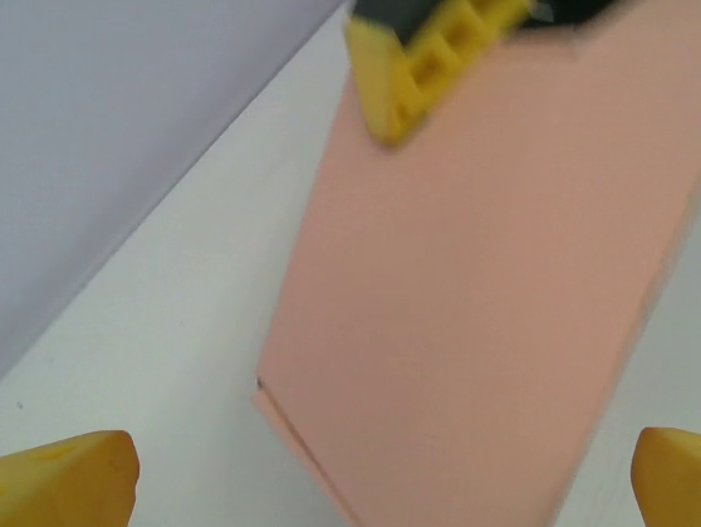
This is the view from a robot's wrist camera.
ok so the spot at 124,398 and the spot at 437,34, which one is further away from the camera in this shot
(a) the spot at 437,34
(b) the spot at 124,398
(b)
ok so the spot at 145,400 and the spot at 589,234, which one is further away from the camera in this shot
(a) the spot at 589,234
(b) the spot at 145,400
(b)
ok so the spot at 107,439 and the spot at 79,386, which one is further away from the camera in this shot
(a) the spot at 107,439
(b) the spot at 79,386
(b)
